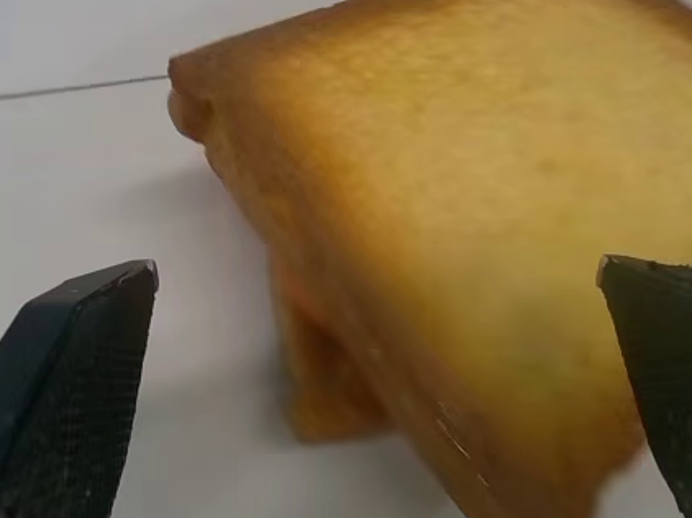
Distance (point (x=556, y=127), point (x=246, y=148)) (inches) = 2.7
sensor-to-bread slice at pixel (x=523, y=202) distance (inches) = 5.3
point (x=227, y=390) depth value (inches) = 6.0
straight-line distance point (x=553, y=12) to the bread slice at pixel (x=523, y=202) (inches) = 2.5
